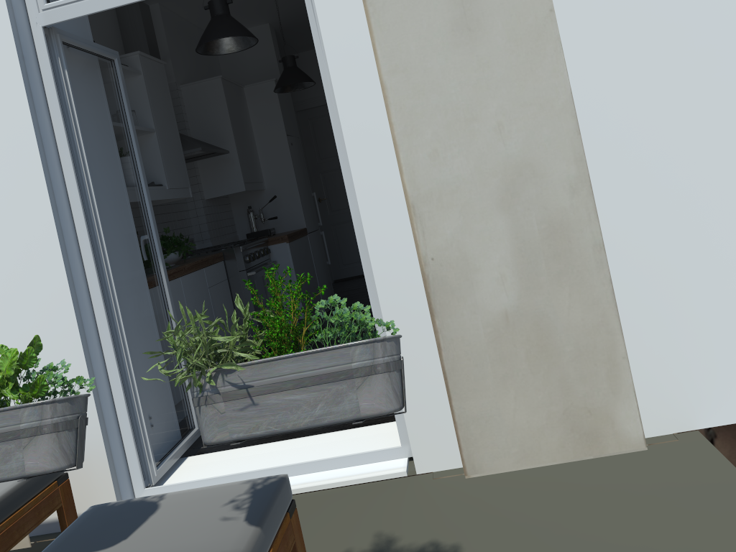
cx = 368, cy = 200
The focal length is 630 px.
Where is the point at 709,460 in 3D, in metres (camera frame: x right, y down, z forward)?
(1.11, 0.84, 2.05)

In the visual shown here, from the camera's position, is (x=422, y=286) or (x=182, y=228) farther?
(x=182, y=228)

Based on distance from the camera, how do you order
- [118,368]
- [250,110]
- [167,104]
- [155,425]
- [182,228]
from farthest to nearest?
[155,425] > [250,110] > [182,228] > [167,104] > [118,368]

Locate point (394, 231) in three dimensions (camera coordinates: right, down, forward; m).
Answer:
(0.10, 0.11, 2.37)

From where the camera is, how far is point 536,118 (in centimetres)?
221

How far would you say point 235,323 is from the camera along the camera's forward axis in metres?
1.33

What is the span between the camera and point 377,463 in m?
2.52

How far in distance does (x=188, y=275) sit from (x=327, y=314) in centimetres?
233

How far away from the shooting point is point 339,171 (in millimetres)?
8505

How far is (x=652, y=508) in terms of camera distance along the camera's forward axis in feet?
6.09

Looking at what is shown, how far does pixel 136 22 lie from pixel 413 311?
378 centimetres

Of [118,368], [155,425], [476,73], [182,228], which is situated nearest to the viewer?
[476,73]

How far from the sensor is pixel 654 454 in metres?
2.16

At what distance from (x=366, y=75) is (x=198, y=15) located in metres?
4.29

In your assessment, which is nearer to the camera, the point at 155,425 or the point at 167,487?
the point at 167,487

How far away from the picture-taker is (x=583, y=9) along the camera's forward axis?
7.43ft

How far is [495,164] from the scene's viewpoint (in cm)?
223

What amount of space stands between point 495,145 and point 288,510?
1.33 metres

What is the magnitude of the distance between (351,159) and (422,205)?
1.09ft

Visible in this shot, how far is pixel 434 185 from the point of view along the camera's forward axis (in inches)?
88.9

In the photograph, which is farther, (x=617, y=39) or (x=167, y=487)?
(x=167, y=487)

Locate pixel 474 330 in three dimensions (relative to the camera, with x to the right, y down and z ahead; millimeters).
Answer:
(381, 463, 2258)

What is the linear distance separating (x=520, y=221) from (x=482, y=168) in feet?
0.75
